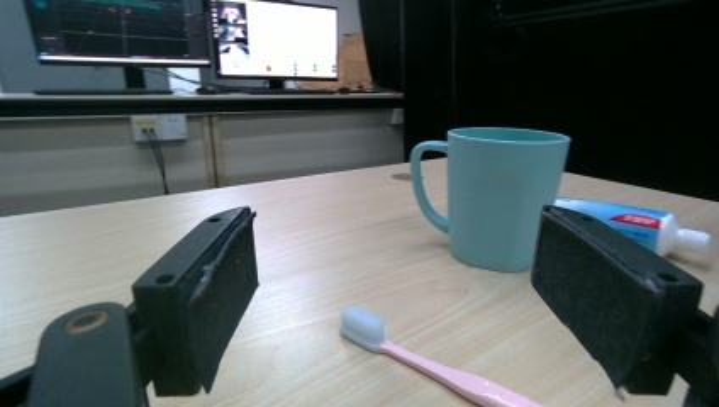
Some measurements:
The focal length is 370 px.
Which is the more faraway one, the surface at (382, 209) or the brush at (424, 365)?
the surface at (382, 209)
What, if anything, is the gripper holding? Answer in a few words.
Nothing, it is empty
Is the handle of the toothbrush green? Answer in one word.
No
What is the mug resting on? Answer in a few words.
A light wooden table
